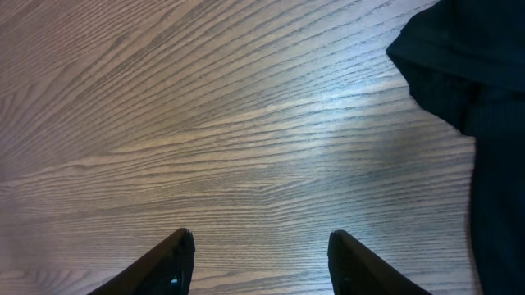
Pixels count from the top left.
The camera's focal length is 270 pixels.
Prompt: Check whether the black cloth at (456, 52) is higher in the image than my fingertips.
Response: Yes.

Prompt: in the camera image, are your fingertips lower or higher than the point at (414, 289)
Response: Higher.

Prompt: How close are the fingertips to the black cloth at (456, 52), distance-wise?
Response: Roughly 17 centimeters.

